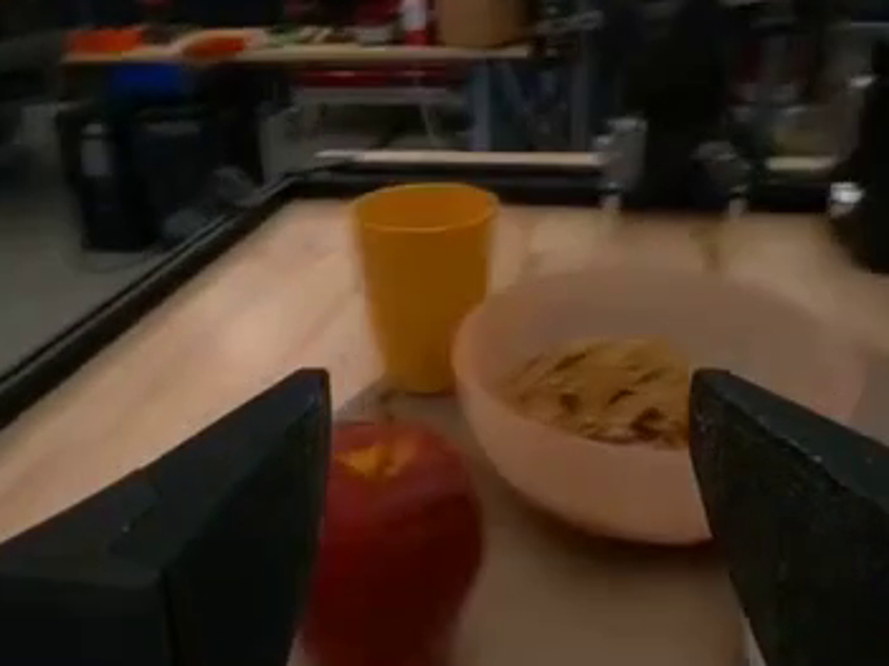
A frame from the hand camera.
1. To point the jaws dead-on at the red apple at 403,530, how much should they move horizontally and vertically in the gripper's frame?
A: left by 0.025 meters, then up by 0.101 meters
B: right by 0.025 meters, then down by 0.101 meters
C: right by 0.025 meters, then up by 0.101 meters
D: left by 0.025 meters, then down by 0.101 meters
D
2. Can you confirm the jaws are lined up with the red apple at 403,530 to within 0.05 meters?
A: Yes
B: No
B
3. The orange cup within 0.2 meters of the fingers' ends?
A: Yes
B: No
B
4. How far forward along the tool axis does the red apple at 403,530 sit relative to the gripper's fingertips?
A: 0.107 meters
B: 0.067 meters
A
